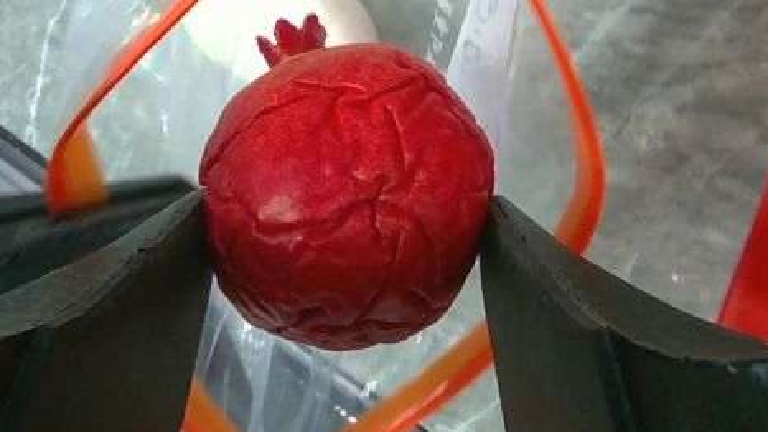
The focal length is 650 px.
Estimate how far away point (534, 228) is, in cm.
11.8
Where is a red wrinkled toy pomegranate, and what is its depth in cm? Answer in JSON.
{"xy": [348, 190], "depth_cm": 11.6}
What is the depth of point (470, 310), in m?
0.312
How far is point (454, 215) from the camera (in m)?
0.121
